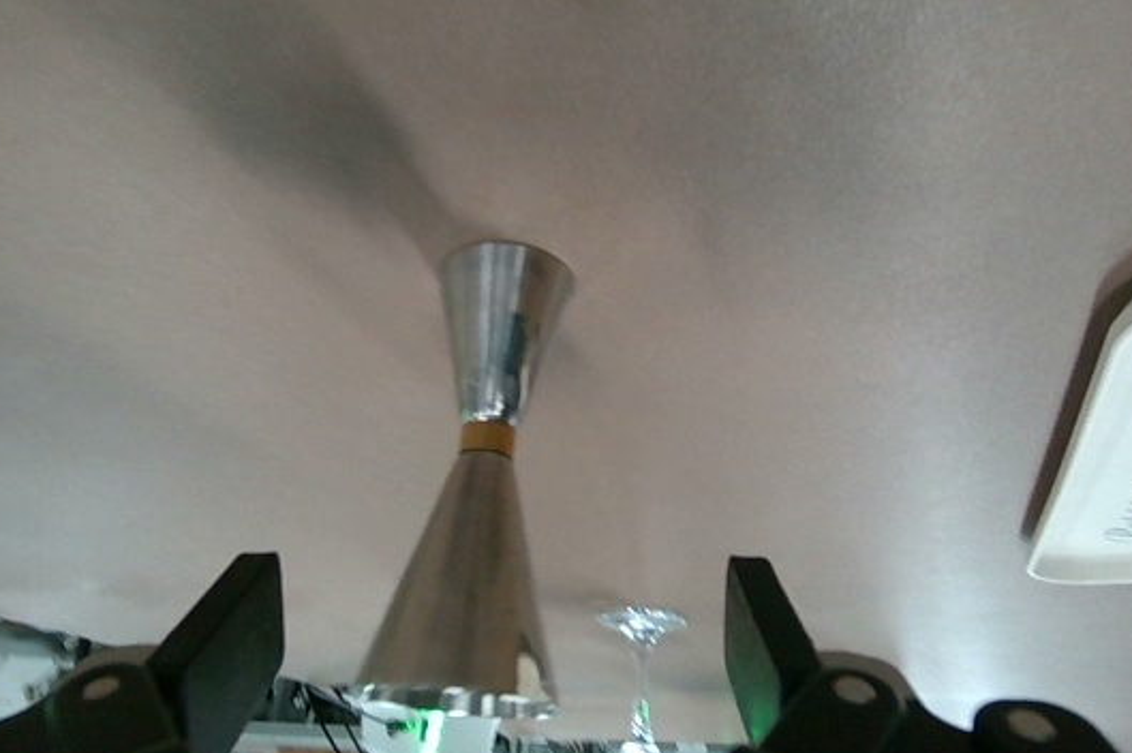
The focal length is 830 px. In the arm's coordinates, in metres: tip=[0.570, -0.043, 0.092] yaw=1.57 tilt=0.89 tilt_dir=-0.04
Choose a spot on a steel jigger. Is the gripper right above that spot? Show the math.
Steel jigger: pixel (478, 505)
Going straight down, the gripper lands at: (530, 221)
Offset right in the picture ≈ -0.009 m
Offset up in the picture ≈ -0.021 m
Picture right, in the arm's axes = (cos(yaw), sin(yaw)) = (cos(1.57), sin(1.57)) = (0.001, 1.000)
Picture up, in the arm's axes = (-sin(yaw), cos(yaw)) = (-1.000, 0.001)
Move = offset right × picture right + offset up × picture up = -0.009 × (0.001, 1.000) + (-0.021) × (-1.000, 0.001) = (0.021, -0.009) m
Goal = tip + move = (0.570, -0.043) + (0.021, -0.009) = (0.591, -0.052) m
Distance to move = √(0.021² + (-0.009)²) = 0.023 m
Lined up (within 0.02 m)? 0.023 ≥ 0.02, so no
